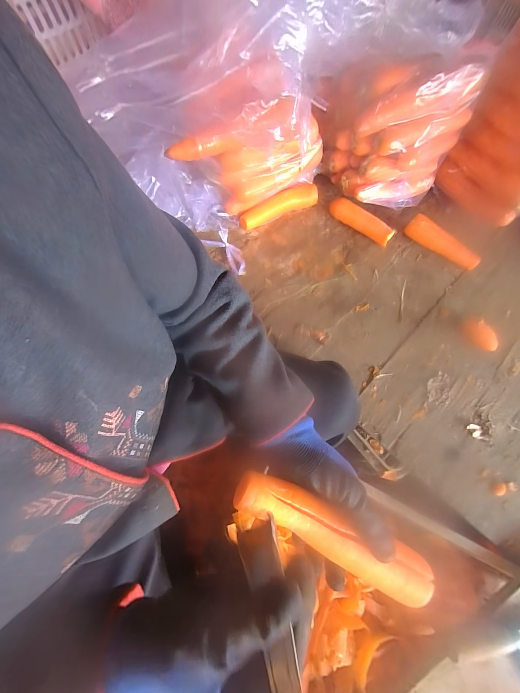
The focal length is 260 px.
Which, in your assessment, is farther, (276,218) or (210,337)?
(276,218)

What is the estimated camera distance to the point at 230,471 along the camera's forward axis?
2.149 feet

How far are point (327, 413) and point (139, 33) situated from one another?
0.698 m

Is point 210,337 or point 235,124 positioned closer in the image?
point 210,337

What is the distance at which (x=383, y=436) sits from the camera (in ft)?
1.549

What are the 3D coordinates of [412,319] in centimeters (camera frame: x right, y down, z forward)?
(32.0, -5.7, 55.4)

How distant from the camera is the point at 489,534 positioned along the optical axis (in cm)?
42.0

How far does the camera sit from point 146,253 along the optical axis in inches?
8.23

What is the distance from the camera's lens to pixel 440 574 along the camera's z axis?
459 millimetres

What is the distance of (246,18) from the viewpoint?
1.366ft

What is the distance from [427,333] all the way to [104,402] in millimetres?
581

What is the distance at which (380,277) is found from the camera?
58.4 centimetres

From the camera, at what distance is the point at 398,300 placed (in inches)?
22.28

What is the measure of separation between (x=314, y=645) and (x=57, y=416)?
1.745 ft

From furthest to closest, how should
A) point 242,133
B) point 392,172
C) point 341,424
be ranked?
point 392,172 → point 242,133 → point 341,424

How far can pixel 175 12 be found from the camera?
15.29 inches

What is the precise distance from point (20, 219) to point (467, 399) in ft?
2.113

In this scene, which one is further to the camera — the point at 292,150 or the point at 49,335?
the point at 292,150

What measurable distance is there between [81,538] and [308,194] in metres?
0.715

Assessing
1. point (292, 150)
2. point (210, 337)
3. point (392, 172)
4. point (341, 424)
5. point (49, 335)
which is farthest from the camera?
point (392, 172)

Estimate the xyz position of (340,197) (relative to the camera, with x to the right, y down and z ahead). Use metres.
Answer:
(0.195, -0.361, 0.642)

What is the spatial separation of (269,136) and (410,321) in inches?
17.09

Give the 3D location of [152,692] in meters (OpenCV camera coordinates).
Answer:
(-0.069, 0.223, 0.170)
